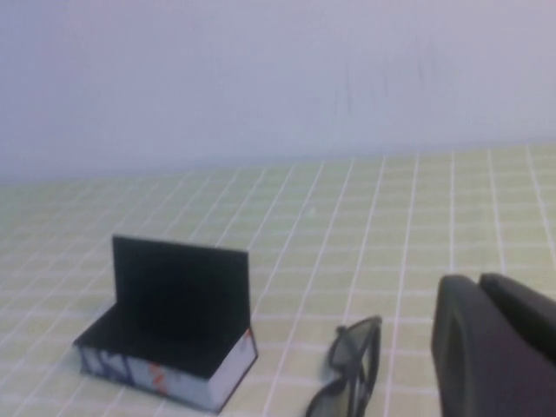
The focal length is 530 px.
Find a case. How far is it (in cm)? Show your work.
Pixel: (175, 330)
Edges: (151, 392), (199, 245)
Apparent span = √((199 - 151)² + (392 - 245)²) = 155 px
Physical span ≈ 13.9 cm
Depth = focal length · physical span / apparent span = 530 · 13.9 / 155 = 47.5 cm
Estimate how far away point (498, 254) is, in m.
0.553
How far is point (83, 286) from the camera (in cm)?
70.2
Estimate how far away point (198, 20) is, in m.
0.791
